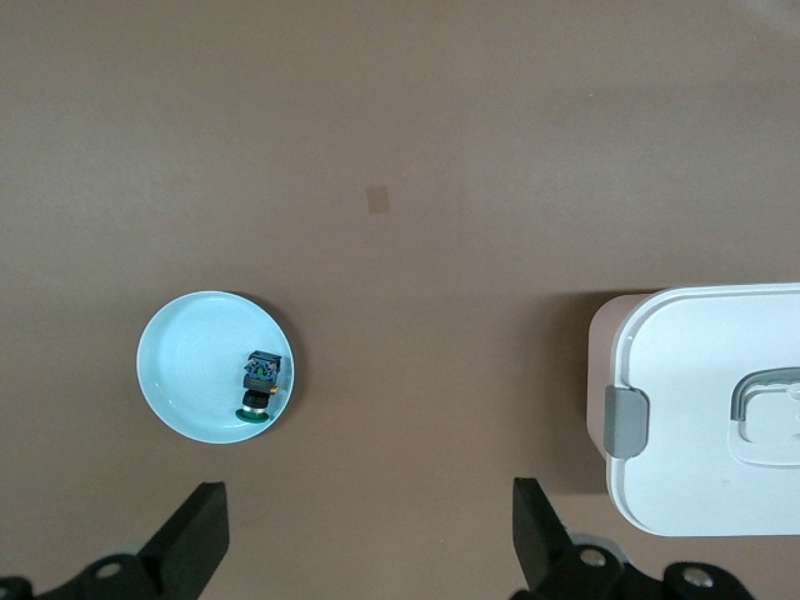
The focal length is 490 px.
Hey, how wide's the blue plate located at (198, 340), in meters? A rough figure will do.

0.18 meters.

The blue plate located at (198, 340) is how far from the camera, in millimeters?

572 millimeters.

